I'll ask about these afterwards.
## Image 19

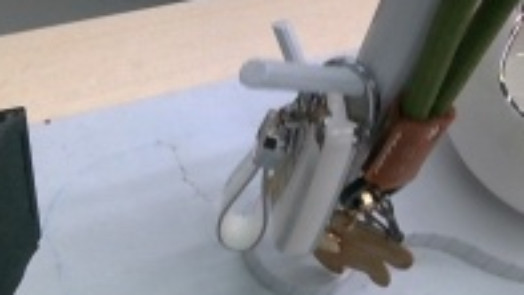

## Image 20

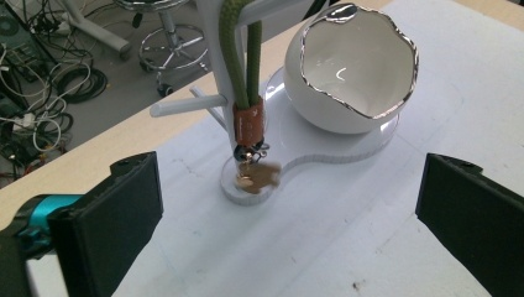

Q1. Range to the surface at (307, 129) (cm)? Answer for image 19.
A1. 17.7 centimetres

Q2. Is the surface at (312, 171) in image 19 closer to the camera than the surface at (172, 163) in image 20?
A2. yes

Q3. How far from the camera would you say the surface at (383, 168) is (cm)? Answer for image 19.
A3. 18.2 centimetres

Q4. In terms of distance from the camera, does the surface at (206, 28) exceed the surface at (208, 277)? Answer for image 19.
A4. yes

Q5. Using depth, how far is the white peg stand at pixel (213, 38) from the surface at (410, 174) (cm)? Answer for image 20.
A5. 26.1 centimetres

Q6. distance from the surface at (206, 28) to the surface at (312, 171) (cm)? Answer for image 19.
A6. 22.3 centimetres

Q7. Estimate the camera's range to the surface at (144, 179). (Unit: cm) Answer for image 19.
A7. 29.5 centimetres

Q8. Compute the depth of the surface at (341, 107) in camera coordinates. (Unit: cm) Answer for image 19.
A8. 17.0 centimetres

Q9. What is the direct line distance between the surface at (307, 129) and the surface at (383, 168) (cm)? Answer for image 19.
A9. 2.7 centimetres

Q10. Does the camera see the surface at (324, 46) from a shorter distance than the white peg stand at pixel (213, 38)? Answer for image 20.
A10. no

